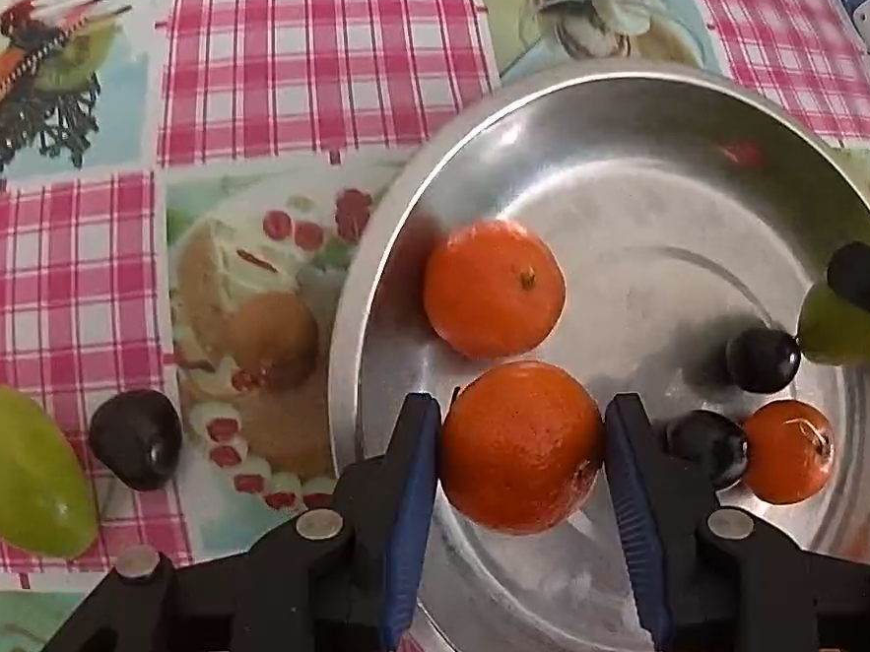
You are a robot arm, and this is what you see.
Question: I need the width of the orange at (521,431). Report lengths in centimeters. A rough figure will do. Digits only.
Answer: 3

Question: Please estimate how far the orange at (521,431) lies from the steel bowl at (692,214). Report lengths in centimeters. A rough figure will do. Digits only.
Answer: 14

